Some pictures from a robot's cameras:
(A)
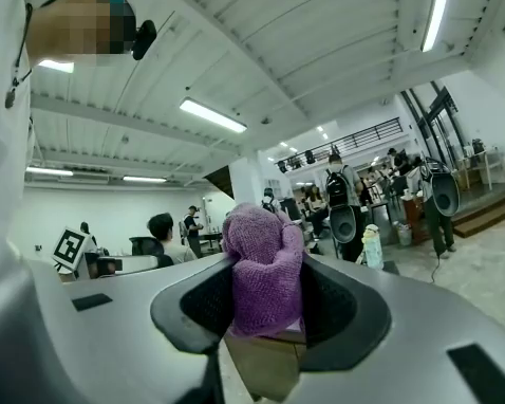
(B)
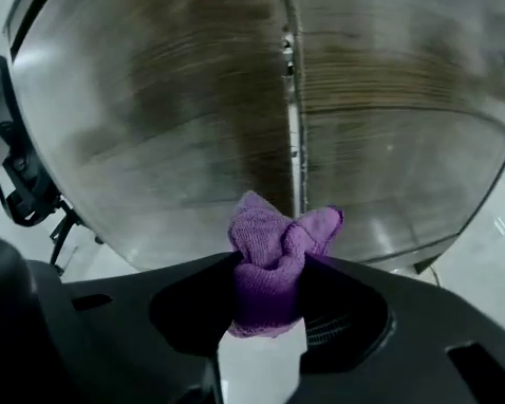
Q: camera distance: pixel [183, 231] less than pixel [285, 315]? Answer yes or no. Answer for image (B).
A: No.
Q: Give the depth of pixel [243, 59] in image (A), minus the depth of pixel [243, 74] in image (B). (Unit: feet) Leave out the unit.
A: 3.9
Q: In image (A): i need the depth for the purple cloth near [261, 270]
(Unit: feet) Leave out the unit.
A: 0.3
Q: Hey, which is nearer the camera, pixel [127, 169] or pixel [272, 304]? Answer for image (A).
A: pixel [272, 304]
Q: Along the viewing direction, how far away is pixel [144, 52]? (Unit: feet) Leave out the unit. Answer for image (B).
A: 0.2
